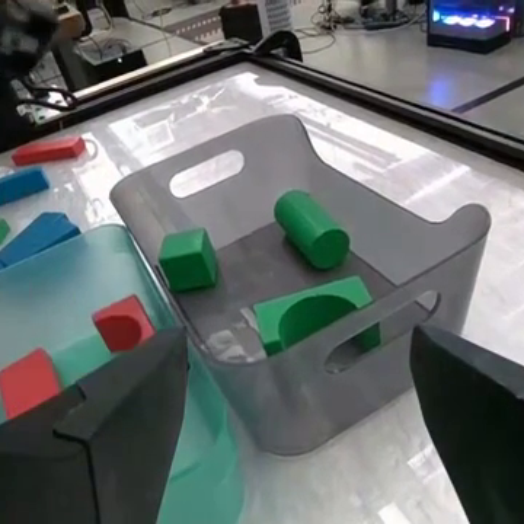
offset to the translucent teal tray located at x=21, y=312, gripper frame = 158 mm left, 76 mm down and 164 mm forward
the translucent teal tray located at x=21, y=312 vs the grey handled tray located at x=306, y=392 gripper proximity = The grey handled tray
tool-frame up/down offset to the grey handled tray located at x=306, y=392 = 61 mm down
